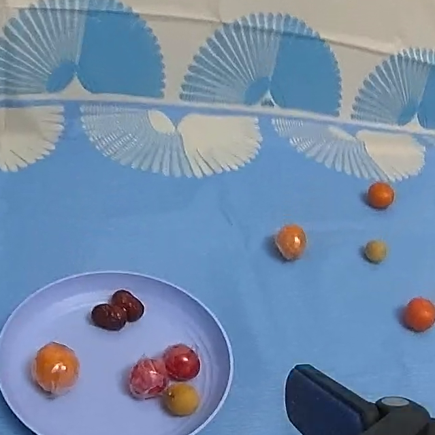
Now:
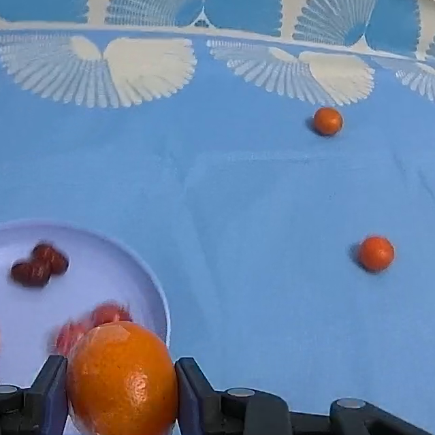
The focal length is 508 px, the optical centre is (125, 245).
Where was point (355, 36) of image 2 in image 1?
[408, 115]
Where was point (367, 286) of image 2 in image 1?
[410, 343]
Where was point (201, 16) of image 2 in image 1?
[267, 96]
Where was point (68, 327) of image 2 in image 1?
[142, 364]
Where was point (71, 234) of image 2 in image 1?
[146, 285]
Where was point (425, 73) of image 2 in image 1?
out of view
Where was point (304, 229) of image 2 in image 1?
[355, 291]
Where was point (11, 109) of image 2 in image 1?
[92, 173]
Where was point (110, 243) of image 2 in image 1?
[182, 294]
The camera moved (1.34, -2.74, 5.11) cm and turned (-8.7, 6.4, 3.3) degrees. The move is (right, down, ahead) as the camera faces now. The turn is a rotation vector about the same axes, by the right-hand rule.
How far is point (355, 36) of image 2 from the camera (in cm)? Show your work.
In image 1: (408, 115)
Lens distortion: too large to triangulate
Depth by eye ≈ 75.6 cm
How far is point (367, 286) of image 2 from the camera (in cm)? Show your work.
In image 1: (410, 343)
Lens distortion: too large to triangulate
Depth by eye ≈ 45.1 cm
